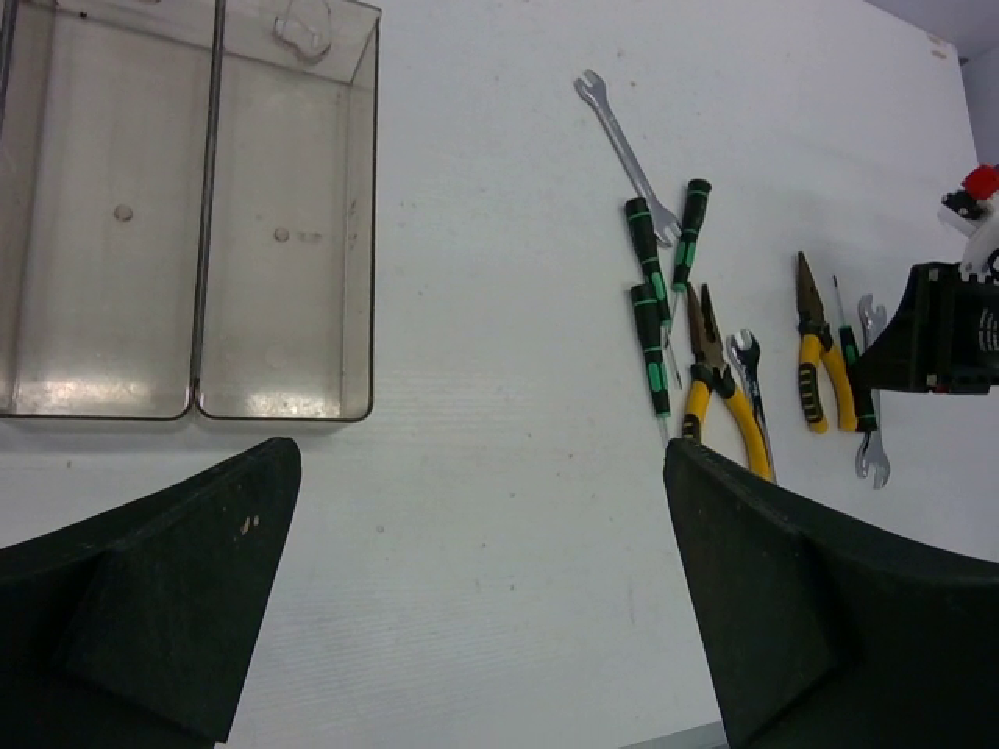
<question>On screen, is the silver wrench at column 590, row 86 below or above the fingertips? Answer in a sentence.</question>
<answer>The silver wrench at column 590, row 86 appears above the fingertips in the picture.</answer>
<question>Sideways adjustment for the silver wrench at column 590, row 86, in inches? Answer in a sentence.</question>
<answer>I need to move sideways to line up with the silver wrench at column 590, row 86, and the move is 2.9 inches right.</answer>
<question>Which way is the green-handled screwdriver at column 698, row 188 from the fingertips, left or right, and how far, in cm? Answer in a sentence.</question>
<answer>The TCP must translate sideways to align with the green-handled screwdriver at column 698, row 188, by 16.1 centimeters right.</answer>
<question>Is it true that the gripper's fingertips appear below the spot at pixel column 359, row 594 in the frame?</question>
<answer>No.</answer>
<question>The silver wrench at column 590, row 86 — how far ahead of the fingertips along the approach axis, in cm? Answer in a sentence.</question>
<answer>To be level with the silver wrench at column 590, row 86, the gripper must still advance 39.0 centimeters.</answer>
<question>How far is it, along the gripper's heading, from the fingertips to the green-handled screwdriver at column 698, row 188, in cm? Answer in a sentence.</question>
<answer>To be level with the green-handled screwdriver at column 698, row 188, the gripper must still advance 34.5 centimeters.</answer>
